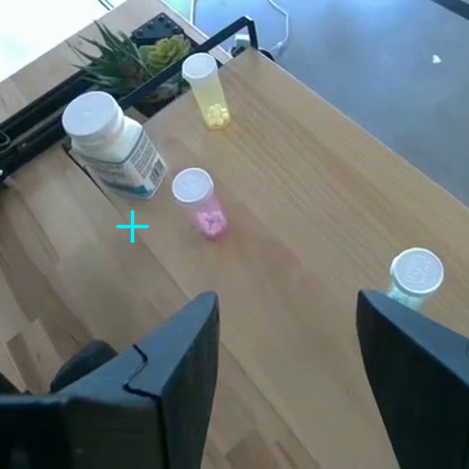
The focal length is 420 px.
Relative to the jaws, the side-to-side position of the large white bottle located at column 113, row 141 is 107 mm left.
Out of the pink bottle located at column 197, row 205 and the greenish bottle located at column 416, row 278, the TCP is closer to the greenish bottle.
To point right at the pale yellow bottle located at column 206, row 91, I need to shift 48 mm left and 45 mm up.
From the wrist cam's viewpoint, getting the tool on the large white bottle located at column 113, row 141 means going up.
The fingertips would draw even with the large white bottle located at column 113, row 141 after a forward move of 200 mm.
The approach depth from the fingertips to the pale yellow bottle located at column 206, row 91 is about 257 mm.
